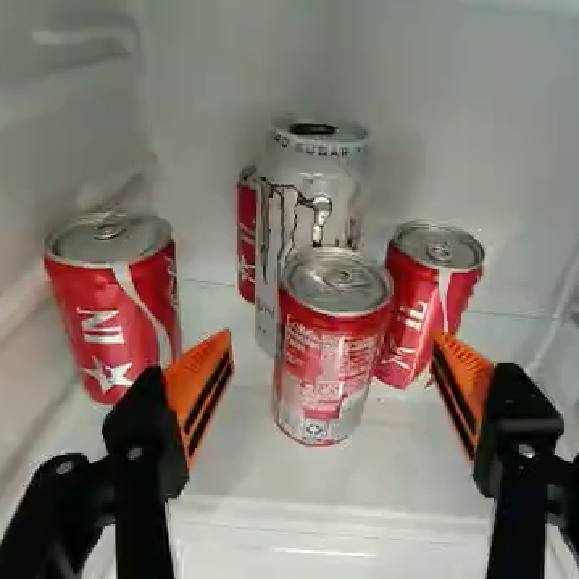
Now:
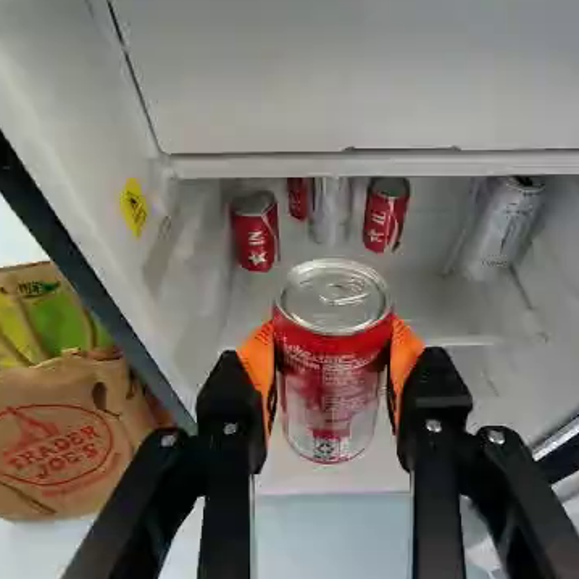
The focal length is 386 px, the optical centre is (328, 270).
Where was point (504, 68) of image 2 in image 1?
out of view
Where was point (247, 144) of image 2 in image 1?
out of view
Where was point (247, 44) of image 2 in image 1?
out of view
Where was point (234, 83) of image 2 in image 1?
out of view
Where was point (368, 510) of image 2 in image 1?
out of view
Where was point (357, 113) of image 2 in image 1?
out of view
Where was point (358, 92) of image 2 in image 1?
out of view
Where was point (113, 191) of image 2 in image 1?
out of view
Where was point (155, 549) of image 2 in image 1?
on the gripper
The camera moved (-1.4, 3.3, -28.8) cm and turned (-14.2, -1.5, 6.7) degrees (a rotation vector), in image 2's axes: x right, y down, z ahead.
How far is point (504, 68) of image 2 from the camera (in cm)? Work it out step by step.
Match in image 1: out of view, so can't triangulate
Depth ~ 22.6 cm
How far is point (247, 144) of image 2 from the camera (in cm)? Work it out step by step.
Match in image 1: out of view, so can't triangulate
Depth ~ 25.6 cm
